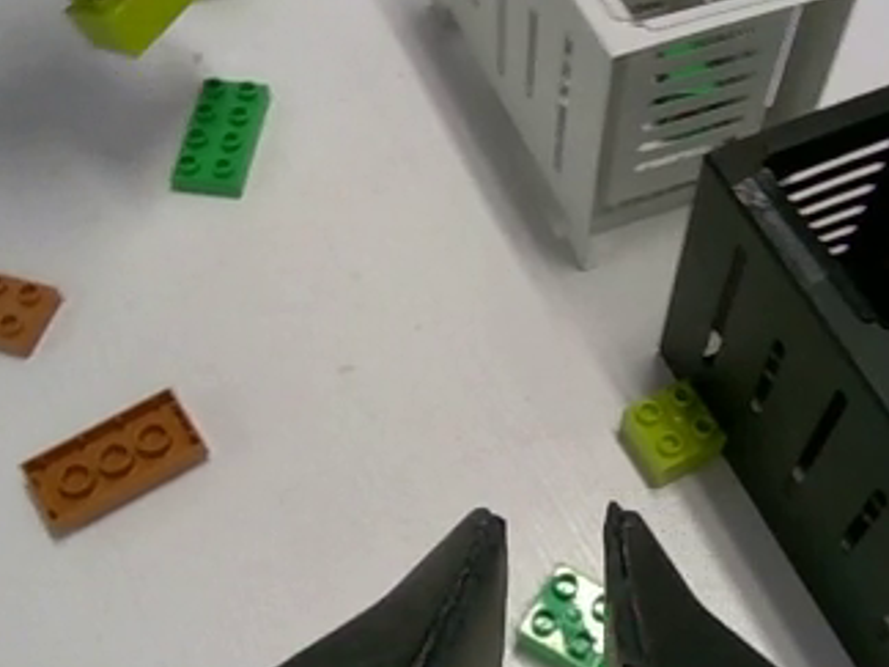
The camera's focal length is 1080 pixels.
- If the green lego near 223,133 were pulled directly toward the green brick near 563,618, would it move to the left or right in the image?
- Right
- If the green brick near 563,618 were nudged slightly to the left in the image, would the gap between it and the green lego near 223,133 in the photo shrink?
- Yes
- Of two statements, 'the white container near 712,31 is left of the centre' and 'the white container near 712,31 is right of the centre', which is true, the first or the second?
- The second
